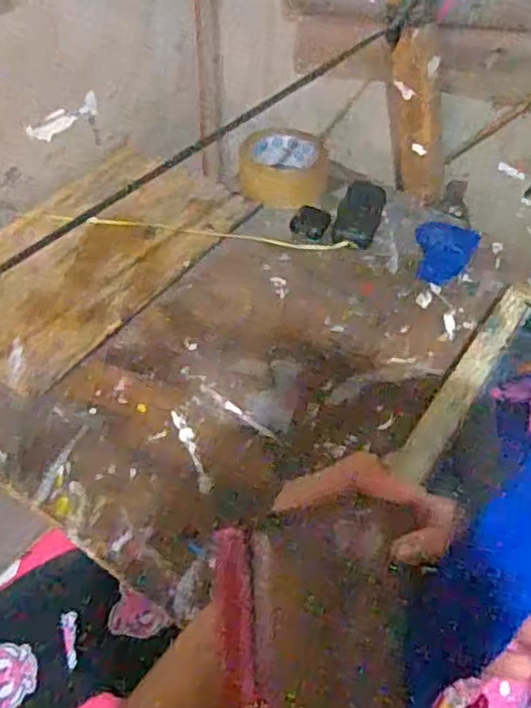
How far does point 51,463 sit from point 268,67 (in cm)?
59.6

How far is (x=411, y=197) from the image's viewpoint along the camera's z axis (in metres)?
0.863

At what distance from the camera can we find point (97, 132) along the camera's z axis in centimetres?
90.6

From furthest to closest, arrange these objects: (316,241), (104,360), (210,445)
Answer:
(316,241), (104,360), (210,445)

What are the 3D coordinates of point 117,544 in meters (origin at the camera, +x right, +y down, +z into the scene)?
(-0.120, 0.157, 0.609)

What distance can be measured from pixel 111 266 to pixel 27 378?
161mm

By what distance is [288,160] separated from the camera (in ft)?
2.874

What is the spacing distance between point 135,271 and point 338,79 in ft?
1.262

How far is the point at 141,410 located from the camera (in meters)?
0.686

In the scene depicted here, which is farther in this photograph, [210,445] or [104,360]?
[104,360]

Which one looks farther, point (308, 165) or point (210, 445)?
point (308, 165)

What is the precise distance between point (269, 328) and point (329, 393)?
10.6 centimetres

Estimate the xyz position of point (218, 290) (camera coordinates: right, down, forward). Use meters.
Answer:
(-0.050, -0.072, 0.774)

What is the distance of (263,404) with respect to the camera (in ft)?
2.236

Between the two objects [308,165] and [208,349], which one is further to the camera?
[308,165]

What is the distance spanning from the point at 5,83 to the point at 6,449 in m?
0.422

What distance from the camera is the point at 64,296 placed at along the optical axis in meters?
0.778

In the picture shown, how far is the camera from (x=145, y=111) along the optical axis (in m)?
0.937

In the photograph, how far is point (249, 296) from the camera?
766 mm

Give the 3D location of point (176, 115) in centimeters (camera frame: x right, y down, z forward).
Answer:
(-12.4, -33.9, 97.5)

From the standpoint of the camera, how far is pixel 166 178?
89.5 cm

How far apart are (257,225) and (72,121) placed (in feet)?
0.896

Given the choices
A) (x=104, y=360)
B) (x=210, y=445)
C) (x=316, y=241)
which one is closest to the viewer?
(x=210, y=445)
